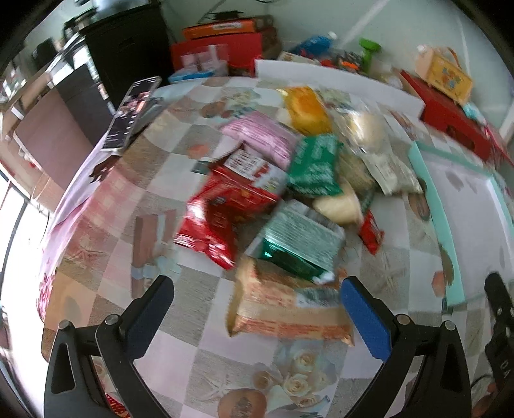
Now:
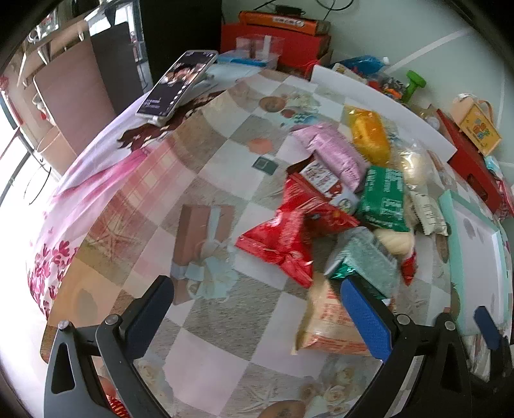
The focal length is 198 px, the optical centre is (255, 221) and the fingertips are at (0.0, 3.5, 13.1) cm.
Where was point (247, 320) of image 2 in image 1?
[191, 308]
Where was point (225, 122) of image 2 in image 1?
[168, 138]
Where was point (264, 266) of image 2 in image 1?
[203, 257]
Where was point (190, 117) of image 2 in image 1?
[135, 143]
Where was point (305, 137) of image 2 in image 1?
[231, 131]
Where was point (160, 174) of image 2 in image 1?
[115, 195]
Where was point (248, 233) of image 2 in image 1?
[180, 230]
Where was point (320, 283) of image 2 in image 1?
[246, 264]
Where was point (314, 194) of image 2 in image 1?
[231, 180]
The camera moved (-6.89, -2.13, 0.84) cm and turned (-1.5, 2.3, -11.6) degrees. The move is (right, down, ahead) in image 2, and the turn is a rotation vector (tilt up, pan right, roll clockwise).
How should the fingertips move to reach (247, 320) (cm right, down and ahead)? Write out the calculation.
In image 1: (191, 308)
Lens distortion: too large to triangulate
Depth ≈ 14.5 cm
Right of the camera ≈ -0.7 cm
Down from the camera ≈ 8.0 cm
From the fingertips = (right, down, depth) − fingertips = (-0.7, 8.0, 14.5) − (0.0, 3.5, 13.1) = (-0.7, 4.5, 1.4) cm
Between the fingers? no
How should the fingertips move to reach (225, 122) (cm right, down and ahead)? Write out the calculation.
In image 1: (168, 138)
Lens distortion: too large to triangulate
Depth ≈ 23.0 cm
Right of the camera ≈ -3.9 cm
Down from the camera ≈ -12.8 cm
From the fingertips = (right, down, depth) − fingertips = (-3.9, -12.8, 23.0) − (0.0, 3.5, 13.1) = (-3.9, -16.3, 9.9) cm
Between the fingers? no
